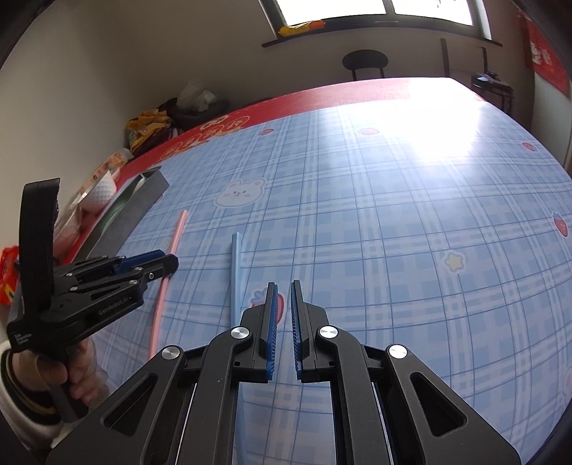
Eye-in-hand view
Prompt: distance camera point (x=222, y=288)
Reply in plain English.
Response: About 6.7 inches from the camera.

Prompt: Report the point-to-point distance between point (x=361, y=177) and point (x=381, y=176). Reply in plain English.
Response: The distance is about 0.8 inches.

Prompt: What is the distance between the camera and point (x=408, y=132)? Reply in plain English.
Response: 9.1 inches or so.

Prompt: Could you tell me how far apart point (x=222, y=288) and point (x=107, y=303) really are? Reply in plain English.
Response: That's roughly 3.6 inches.

